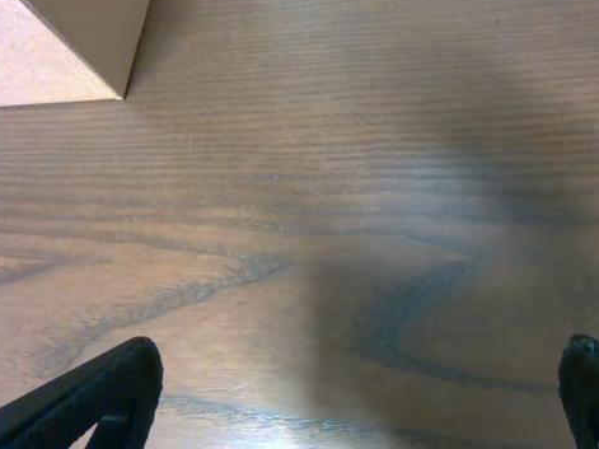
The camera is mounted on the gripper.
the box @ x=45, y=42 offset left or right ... Left: 14.5 centimetres.
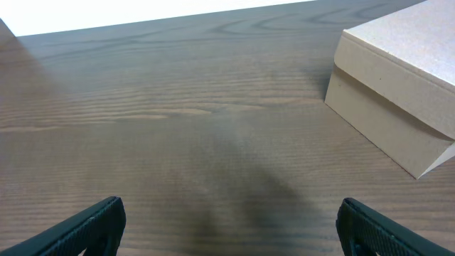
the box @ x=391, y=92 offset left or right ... Right: 14.8 centimetres.
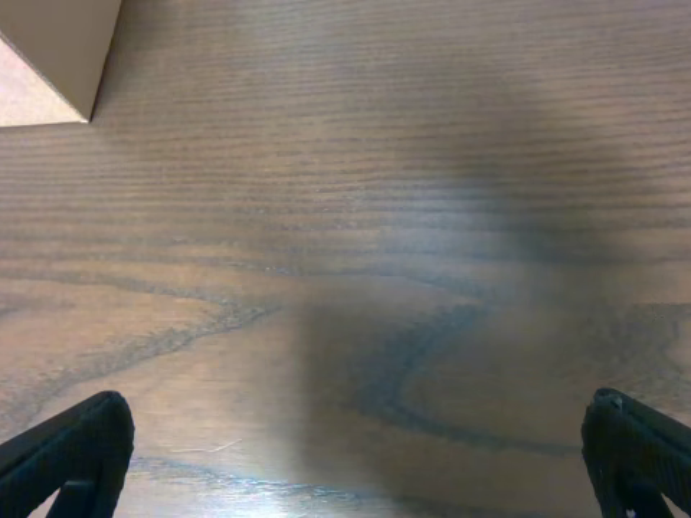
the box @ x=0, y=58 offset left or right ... Left: 14.5 centimetres.
